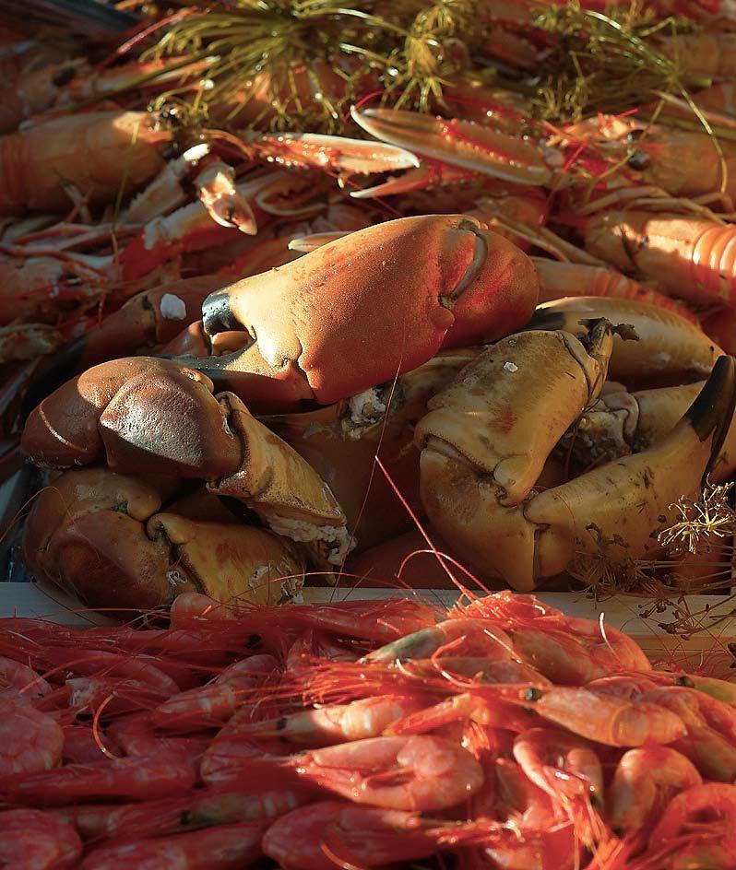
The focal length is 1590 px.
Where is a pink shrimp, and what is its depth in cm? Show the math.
Location: (190, 810)
Edge pixels: (55, 814), (315, 793)
Span in the image = √((315 − 55)² + (814 − 793)²) = 261 px
Real span ≈ 7.1 cm
Depth = focal length × real span / span in the image = 1590 × 7.1 / 261 = 43.3 cm
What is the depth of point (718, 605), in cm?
53.2
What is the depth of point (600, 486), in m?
0.538
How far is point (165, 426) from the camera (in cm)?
50.7
